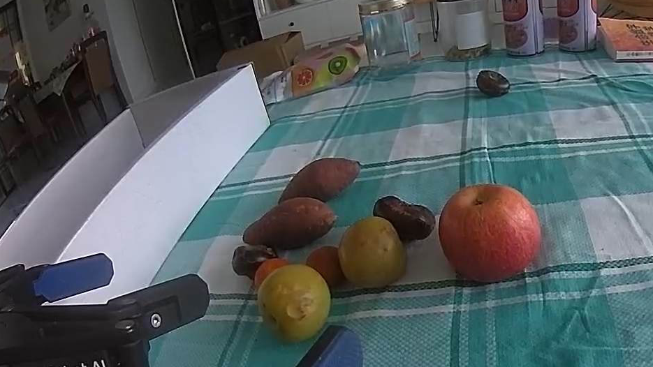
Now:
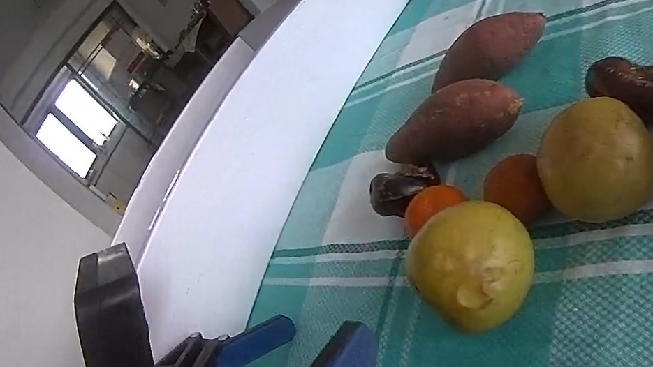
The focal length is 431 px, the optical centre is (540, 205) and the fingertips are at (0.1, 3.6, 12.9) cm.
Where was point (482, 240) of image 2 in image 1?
[303, 282]
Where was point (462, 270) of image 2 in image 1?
[291, 295]
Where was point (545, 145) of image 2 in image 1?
[343, 241]
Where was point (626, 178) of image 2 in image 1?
[383, 260]
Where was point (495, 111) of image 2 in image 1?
[319, 220]
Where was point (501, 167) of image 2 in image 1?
[317, 252]
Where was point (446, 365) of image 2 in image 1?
[271, 364]
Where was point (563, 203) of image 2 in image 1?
[349, 273]
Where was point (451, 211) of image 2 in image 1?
[288, 266]
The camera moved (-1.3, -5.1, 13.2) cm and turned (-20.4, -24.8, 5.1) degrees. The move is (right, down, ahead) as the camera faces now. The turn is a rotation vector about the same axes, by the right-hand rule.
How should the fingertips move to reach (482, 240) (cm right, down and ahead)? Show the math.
Same point in image 1: (303, 282)
Lens distortion: too large to triangulate
Estimated depth ≈ 15.3 cm
Right of the camera = (x − centre x) × depth ÷ focal length = (482 − 540) × 15.3 ÷ 431 = -2.1 cm
Down from the camera = (y − centre y) × depth ÷ focal length = (240 − 205) × 15.3 ÷ 431 = 1.2 cm
Offset = (right, down, depth) − fingertips = (-2.1, 1.2, 15.3) − (0.1, 3.6, 12.9) = (-2.2, -2.4, 2.4) cm
Between the fingers? no
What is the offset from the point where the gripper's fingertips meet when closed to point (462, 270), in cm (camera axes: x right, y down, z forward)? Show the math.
Same point in image 1: (291, 295)
Lens distortion: too large to triangulate
Estimated depth ≈ 14.9 cm
Right of the camera = (x − centre x) × depth ÷ focal length = (462 − 540) × 14.9 ÷ 431 = -2.7 cm
Down from the camera = (y − centre y) × depth ÷ focal length = (270 − 205) × 14.9 ÷ 431 = 2.2 cm
Offset = (right, down, depth) − fingertips = (-2.7, 2.2, 14.9) − (0.1, 3.6, 12.9) = (-2.8, -1.4, 2.0) cm
Between the fingers? no
